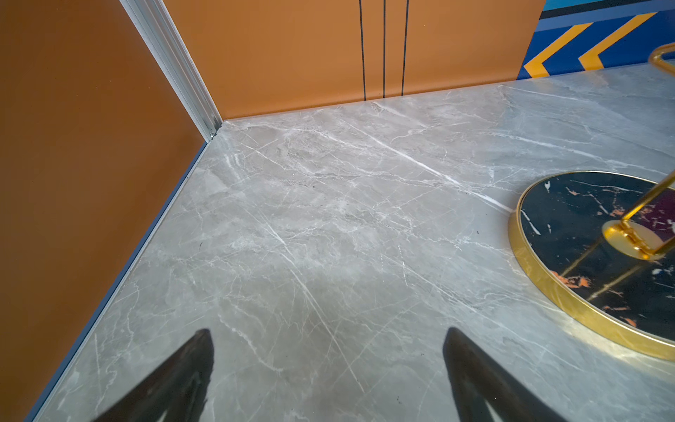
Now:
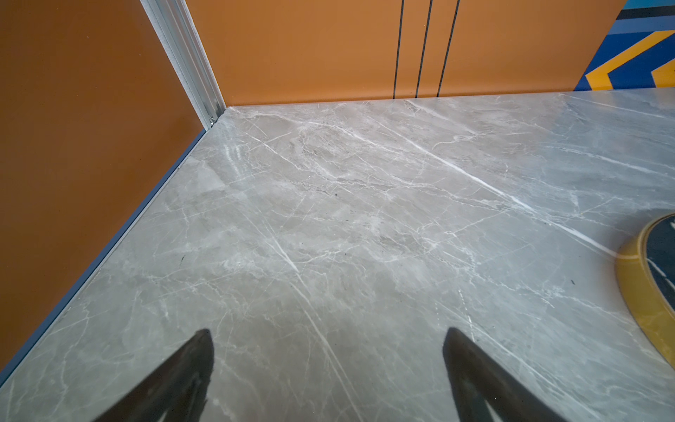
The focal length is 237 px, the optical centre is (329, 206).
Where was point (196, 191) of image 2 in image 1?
[205, 194]
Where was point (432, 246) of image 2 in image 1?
[383, 217]
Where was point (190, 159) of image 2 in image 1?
[197, 169]
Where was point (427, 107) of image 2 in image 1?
[389, 107]
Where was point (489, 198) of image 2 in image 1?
[428, 178]
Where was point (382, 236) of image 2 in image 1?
[347, 214]
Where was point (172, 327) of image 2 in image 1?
[199, 290]
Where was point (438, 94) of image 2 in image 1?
[402, 93]
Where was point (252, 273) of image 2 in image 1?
[252, 249]
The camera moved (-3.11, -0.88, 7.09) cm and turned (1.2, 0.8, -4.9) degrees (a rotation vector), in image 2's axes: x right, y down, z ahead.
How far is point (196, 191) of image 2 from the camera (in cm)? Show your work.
In image 1: (205, 194)
Lens distortion: small
With the camera's turn undone = (205, 194) rotated by (-1.2, -0.8, 4.9) degrees = (202, 188)
Disparity in x = 202 - 196 = 6 px, too small to triangulate
Depth ≈ 27.8 cm
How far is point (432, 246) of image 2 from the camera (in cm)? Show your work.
In image 1: (383, 217)
Lens distortion: small
With the camera's turn undone = (383, 217) rotated by (-1.2, -0.8, 4.9) degrees = (378, 226)
Disparity in x = 378 - 432 = -54 px
Pixels from centre = 378 - 329 = 49 px
Depth = (focal length * move right - pixels from centre * move ahead) / disparity = (237 * (-3.11) - 49 * 7.09) / (-54) = (-737.07 - 347.41) / (-54) = -1084.48 / (-54) = 20.1 cm
